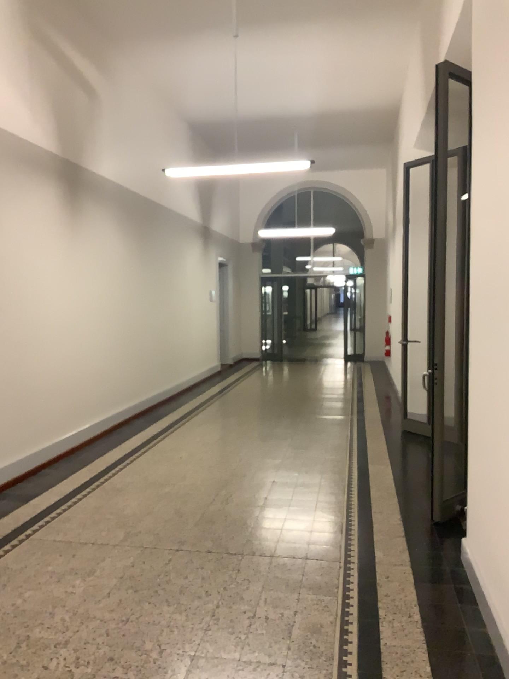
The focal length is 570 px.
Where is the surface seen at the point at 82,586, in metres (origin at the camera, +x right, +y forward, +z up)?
(-0.92, 3.04, -1.37)

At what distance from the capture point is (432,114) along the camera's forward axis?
3.87m

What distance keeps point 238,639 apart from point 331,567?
835 millimetres

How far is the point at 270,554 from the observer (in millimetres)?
3414

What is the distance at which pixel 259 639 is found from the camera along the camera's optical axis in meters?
2.58

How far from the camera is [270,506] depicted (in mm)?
4191

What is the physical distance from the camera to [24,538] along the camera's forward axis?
365cm

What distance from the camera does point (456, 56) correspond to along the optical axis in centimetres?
383

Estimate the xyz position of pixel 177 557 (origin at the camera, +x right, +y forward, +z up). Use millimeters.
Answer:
(-452, 3375, -1341)

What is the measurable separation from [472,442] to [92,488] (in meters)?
2.98

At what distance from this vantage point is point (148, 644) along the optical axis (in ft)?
8.36

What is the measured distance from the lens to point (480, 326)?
3.04 m

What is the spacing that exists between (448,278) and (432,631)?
213cm

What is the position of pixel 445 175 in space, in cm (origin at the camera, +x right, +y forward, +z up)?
(127, 375, 104)

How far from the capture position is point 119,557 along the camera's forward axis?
3379 mm

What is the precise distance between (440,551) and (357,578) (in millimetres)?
640
